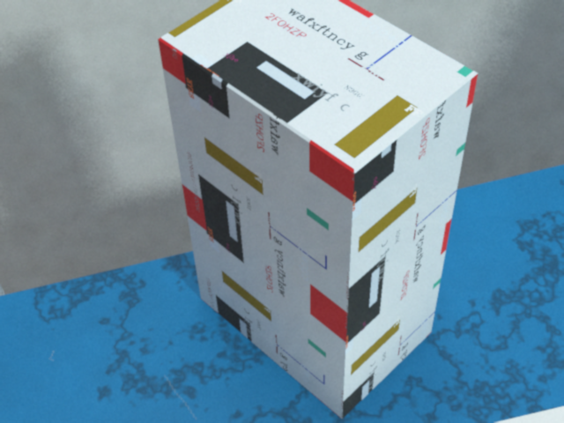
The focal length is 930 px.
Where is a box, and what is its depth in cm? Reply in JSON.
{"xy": [317, 181], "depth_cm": 30.4}
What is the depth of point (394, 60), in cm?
31.7
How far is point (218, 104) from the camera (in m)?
0.324
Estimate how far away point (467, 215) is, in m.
0.483
